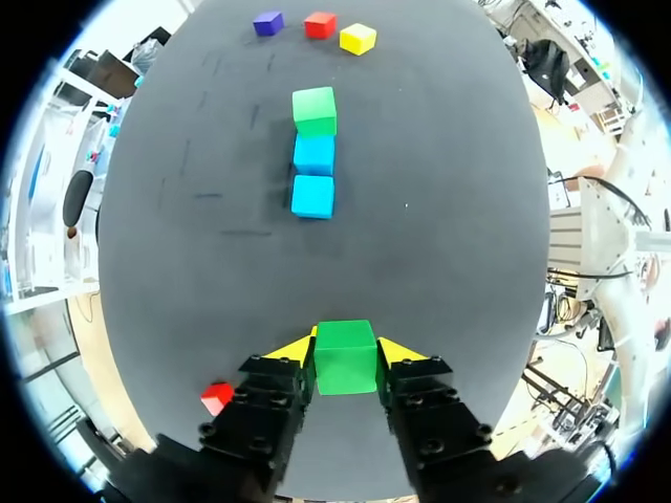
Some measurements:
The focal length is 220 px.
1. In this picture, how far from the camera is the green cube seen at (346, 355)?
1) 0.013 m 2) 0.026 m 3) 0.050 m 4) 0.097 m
4
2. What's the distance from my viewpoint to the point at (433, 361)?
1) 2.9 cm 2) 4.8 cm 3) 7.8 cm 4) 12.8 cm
3
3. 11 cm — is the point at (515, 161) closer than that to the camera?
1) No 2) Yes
1
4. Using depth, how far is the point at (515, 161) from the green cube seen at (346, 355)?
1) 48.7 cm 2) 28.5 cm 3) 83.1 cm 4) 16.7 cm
2
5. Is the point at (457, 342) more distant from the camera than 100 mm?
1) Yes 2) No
1
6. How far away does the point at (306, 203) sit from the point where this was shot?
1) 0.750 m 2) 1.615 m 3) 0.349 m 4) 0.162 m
4
